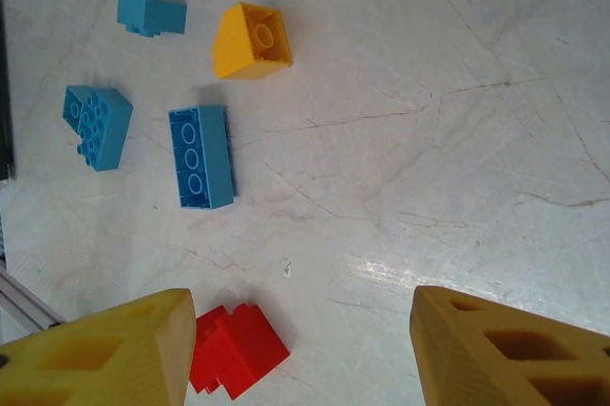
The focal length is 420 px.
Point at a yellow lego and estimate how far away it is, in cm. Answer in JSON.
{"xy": [251, 47], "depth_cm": 21.0}
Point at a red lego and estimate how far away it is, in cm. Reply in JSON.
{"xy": [240, 348], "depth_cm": 24.6}
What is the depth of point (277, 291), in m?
0.261
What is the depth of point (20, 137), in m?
0.494
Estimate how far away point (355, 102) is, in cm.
21.0
